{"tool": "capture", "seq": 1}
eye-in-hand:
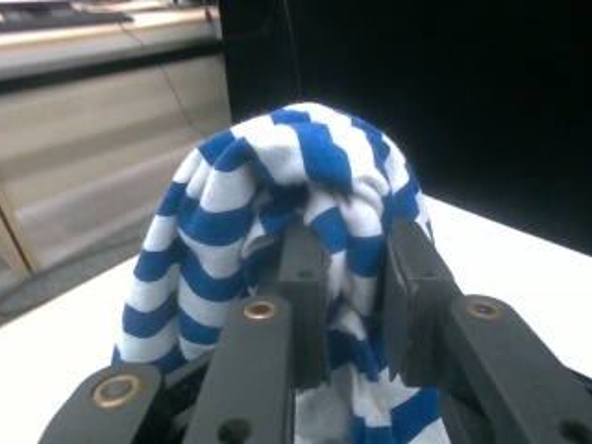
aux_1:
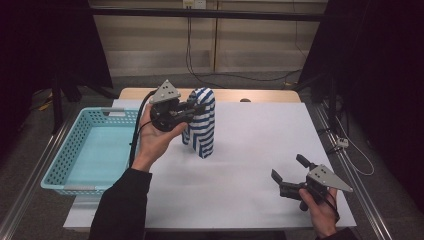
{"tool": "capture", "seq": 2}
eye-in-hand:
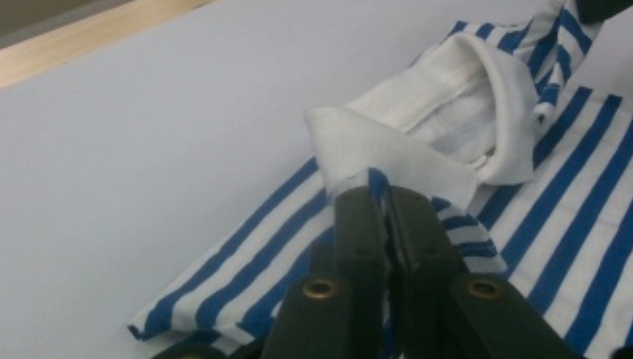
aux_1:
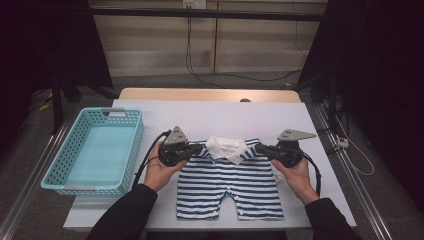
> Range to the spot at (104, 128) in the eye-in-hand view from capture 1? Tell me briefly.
137.6cm or so.
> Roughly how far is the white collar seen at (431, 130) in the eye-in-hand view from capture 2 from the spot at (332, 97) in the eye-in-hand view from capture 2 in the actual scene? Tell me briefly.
Around 9.8cm.
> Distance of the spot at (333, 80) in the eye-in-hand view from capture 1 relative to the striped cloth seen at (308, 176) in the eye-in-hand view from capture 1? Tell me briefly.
Somewhere around 136.7cm.
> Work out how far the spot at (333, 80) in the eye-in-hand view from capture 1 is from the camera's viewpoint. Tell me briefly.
About 136.8cm.
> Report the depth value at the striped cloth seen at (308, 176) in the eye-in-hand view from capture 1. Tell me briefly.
9.3cm.
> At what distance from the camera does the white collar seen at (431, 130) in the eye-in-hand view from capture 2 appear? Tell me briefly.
About 18.8cm.
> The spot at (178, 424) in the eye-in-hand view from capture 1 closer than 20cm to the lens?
Yep.
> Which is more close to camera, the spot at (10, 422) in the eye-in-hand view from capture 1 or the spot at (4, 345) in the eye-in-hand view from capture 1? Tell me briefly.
Pretty sure it's the spot at (10, 422) in the eye-in-hand view from capture 1.
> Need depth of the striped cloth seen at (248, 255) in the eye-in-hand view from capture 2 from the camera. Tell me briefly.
Somewhere near 18.6cm.
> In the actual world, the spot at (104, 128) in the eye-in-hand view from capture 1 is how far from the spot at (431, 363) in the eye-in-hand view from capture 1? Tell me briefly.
I get 150.1cm.
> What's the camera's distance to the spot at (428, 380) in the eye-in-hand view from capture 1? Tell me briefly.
Roughly 8.0cm from the viewpoint.
